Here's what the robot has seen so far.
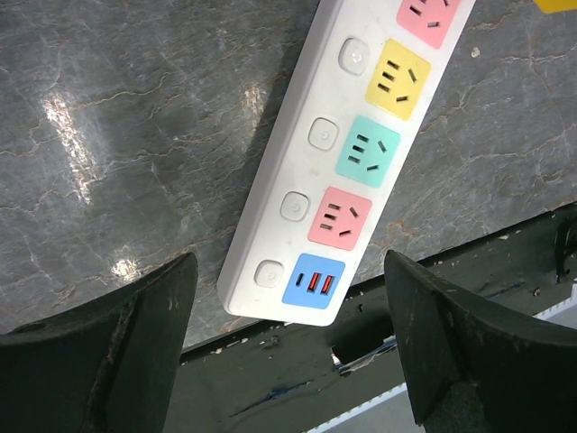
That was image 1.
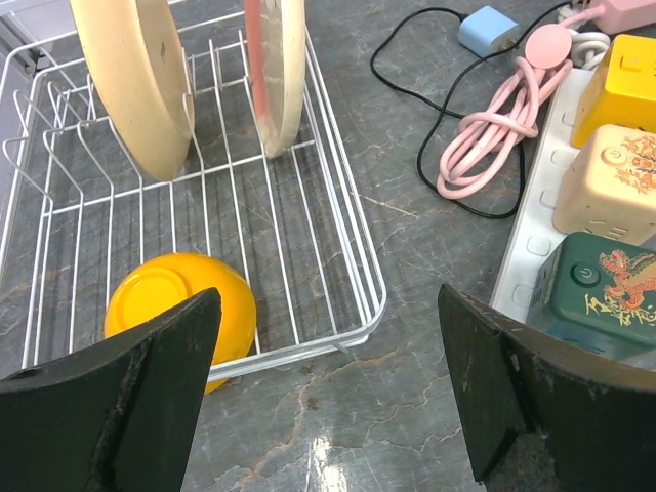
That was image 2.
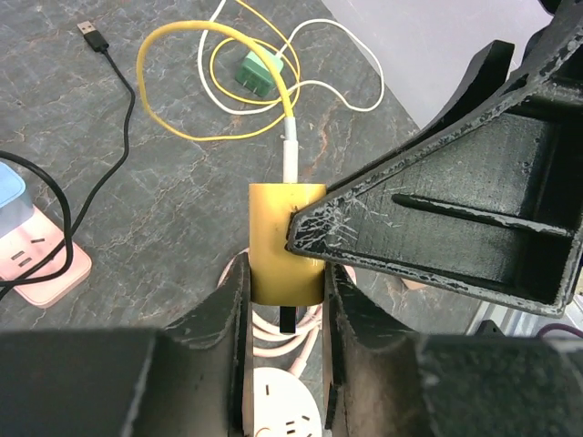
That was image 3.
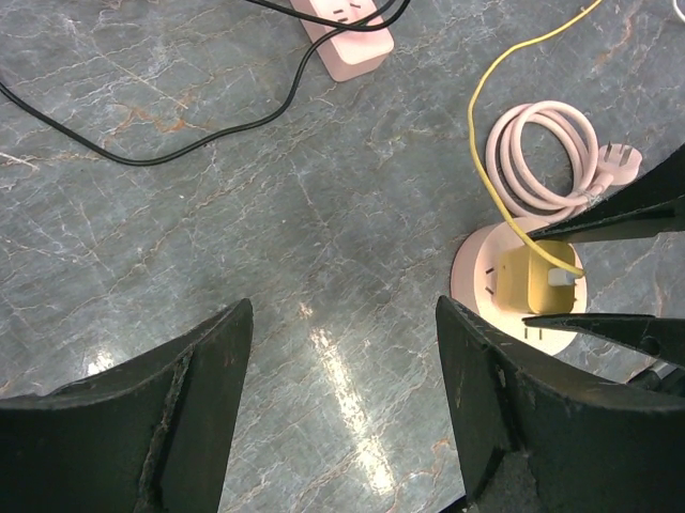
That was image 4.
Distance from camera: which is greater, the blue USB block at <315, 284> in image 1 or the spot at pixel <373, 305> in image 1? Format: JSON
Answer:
{"result": "spot at pixel <373, 305> in image 1"}
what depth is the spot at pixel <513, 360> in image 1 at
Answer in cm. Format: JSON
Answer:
{"result_cm": 6.2}
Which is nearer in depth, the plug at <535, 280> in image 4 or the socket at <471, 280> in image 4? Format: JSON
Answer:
{"result": "plug"}
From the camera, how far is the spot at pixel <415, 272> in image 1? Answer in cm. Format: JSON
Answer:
{"result_cm": 11.5}
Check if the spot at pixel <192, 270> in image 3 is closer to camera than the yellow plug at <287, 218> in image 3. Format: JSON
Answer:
{"result": false}
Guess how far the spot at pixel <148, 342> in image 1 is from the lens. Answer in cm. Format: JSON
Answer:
{"result_cm": 10.0}
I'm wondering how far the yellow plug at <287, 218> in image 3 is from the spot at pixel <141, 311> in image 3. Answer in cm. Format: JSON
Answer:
{"result_cm": 21.4}
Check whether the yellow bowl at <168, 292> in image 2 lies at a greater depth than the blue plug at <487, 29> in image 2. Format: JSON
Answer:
{"result": false}
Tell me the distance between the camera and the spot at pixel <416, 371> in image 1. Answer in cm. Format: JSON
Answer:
{"result_cm": 11.1}
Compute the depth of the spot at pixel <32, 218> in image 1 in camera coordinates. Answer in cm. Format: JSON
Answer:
{"result_cm": 17.7}
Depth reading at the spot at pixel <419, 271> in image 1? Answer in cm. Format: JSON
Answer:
{"result_cm": 11.8}
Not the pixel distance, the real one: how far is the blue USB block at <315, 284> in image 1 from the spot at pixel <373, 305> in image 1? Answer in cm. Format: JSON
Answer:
{"result_cm": 8.7}
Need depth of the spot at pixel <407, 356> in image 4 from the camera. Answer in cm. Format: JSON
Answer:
{"result_cm": 28.6}
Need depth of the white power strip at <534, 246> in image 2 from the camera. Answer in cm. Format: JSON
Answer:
{"result_cm": 29.0}
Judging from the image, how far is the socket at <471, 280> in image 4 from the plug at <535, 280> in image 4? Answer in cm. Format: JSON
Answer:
{"result_cm": 5.0}
